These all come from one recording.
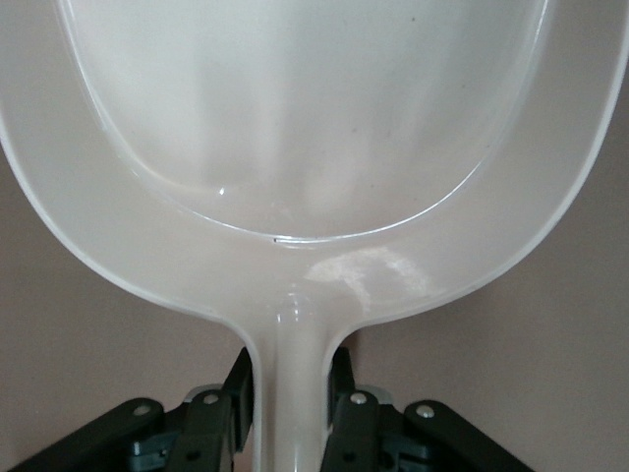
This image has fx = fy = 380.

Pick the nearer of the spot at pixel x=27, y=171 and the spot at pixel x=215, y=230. spot at pixel x=27, y=171
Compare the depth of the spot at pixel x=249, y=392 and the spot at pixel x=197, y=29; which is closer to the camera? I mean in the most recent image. spot at pixel x=249, y=392
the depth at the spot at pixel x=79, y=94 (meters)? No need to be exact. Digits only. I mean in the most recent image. 0.16
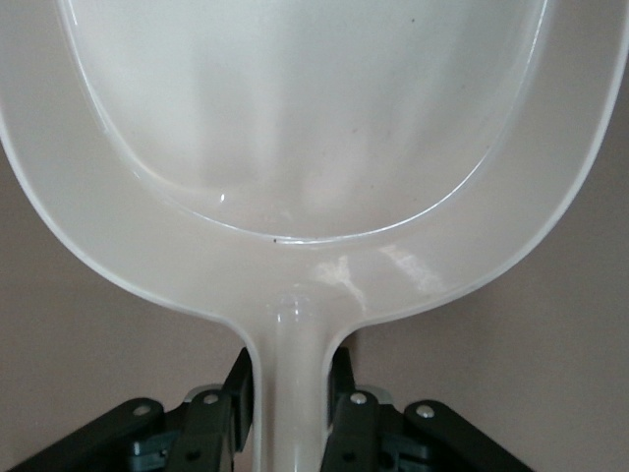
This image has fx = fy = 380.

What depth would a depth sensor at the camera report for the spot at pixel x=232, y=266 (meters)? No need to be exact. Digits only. 0.18
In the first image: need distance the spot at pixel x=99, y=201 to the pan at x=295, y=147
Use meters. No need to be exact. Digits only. 0.09
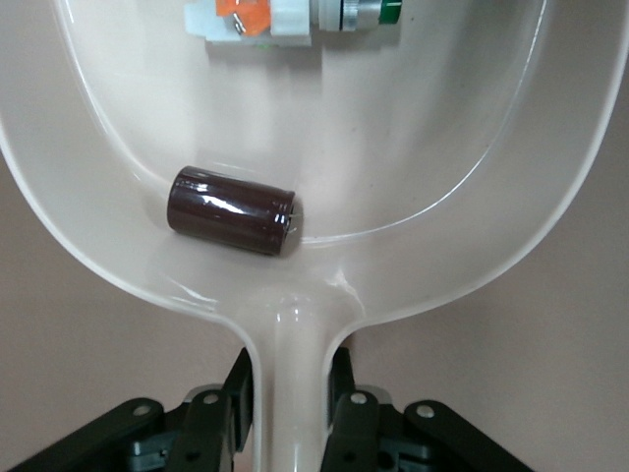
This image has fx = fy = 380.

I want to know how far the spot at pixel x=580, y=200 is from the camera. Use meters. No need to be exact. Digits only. 0.19
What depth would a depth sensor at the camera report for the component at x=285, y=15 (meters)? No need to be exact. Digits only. 0.15
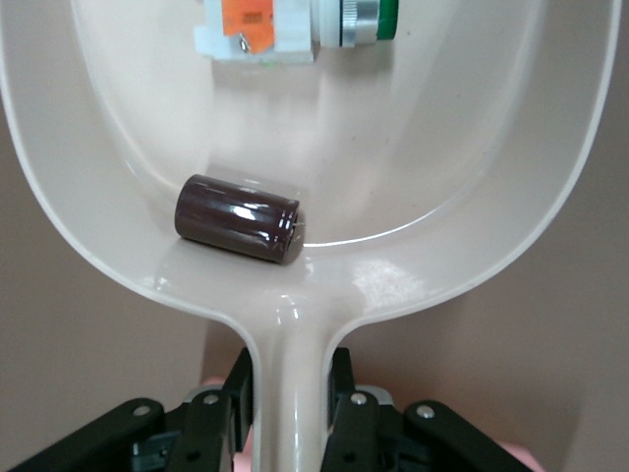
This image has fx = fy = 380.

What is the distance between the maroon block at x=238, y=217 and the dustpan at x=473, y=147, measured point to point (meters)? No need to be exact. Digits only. 0.11
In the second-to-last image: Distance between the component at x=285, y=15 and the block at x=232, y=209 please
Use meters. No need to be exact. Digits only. 0.08
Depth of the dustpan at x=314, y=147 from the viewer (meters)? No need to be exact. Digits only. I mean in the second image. 0.19
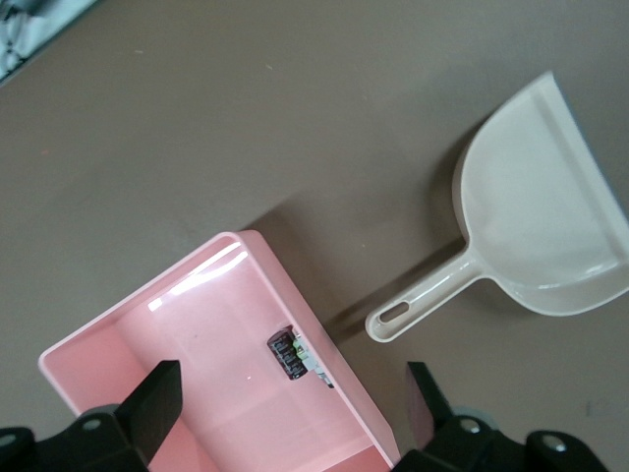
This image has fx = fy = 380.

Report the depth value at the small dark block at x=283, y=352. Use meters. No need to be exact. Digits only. 0.43
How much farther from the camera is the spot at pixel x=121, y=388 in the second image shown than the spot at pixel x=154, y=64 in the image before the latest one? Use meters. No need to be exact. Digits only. 0.04
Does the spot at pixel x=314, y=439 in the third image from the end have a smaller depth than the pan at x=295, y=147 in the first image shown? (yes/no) Yes
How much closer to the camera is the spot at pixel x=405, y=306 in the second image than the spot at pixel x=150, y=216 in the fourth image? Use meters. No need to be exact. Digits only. 0.02
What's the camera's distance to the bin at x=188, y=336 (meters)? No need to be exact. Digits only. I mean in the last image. 0.46
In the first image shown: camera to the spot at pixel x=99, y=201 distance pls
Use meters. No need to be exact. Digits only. 0.16
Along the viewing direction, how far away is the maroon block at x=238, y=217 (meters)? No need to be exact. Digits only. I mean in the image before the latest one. 0.17
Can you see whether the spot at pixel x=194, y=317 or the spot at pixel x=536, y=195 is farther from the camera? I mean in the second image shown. spot at pixel x=194, y=317
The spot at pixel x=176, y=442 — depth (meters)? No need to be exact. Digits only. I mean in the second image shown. 0.09
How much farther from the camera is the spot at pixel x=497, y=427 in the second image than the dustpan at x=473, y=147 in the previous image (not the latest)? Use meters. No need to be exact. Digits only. 0.04
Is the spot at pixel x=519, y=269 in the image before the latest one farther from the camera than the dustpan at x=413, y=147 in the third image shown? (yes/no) Yes
